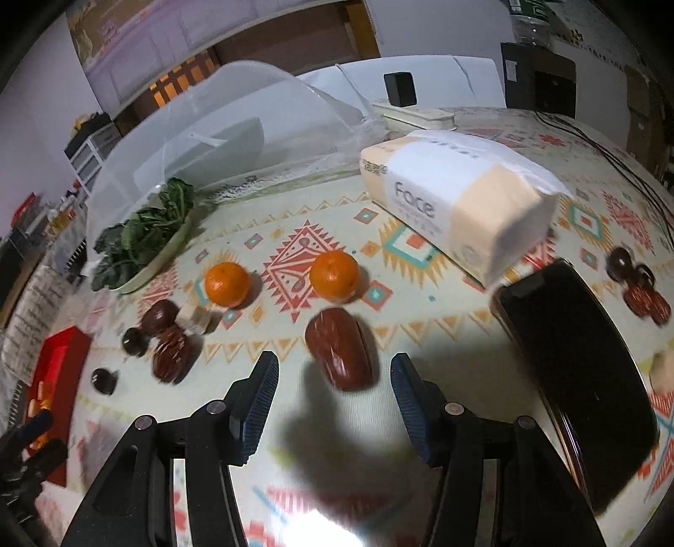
(1) Find the true width of the red date. In cm, please. Roughly is fine.
Solution: 3
(2) Length of the red date in cm? Roughly is fine.
Solution: 4
(3) How far into the scene is the red date, counting from the camera in cm? Roughly is fine.
Solution: 12
(4) I'd like the distance from the camera to the soft paper-wrapped tissue pack. In cm, please. Roughly is fine.
Solution: 13
(5) Can you measure the red date near (341, 351) to the soft paper-wrapped tissue pack near (459, 202) in cm? Roughly is fine.
Solution: 10
